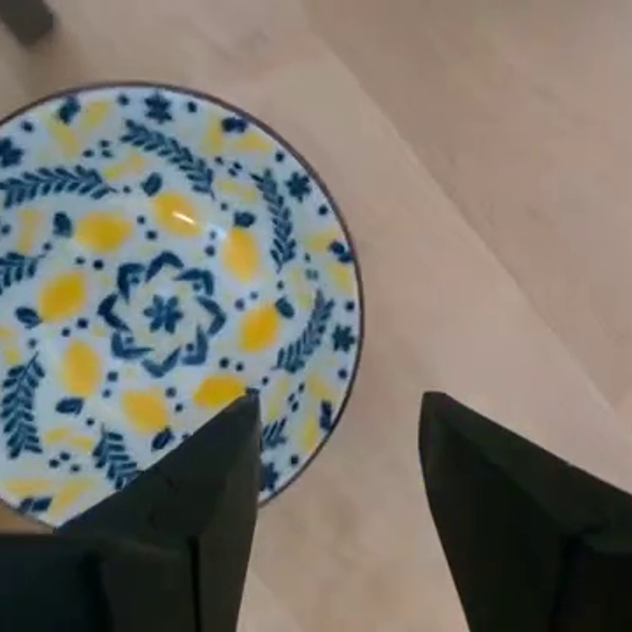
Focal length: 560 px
horizontal and vertical gripper correction for the patterned bowl located at (130, 280) (cm; count left and down as positive): (+6.2, +0.0)
the patterned bowl located at (130, 280) along-axis offset from fingertips (cm): 8.8
